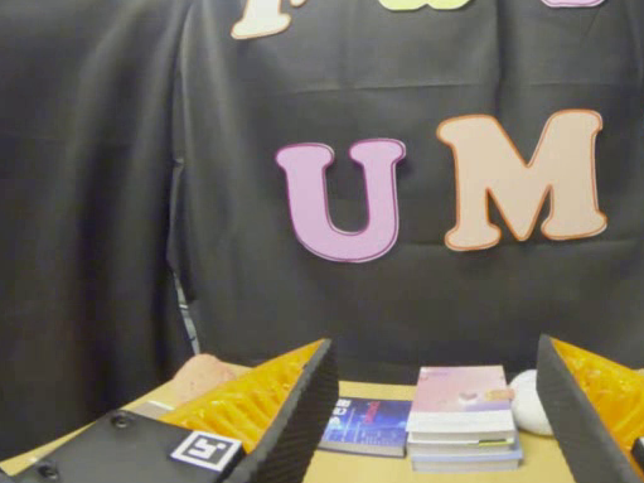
Q1. Could you estimate how far the spot at (435, 353) is from the camera? Roughly is fine.
A1. Its depth is about 91 cm.

Q2. Is the distance from the camera to the spot at (357, 433) smaller than the distance from the camera to the spot at (456, 276)? True or false?
A2. true

Q3. Which is further into the scene, the spot at (421, 259) or the spot at (184, 414)?
A3. The spot at (421, 259) is further away.

Q4. Which one's nearer, the spot at (526, 472) or the spot at (291, 119)?
A4. the spot at (526, 472)

Q5. How far from the spot at (456, 276) is the spot at (526, 472)? Roughly is fine.
A5. Best guess: 50 cm.

Q6. What's the spatial distance between the spot at (435, 353) and the spot at (184, 414)? Roughly is fine.
A6. Just about 89 cm.

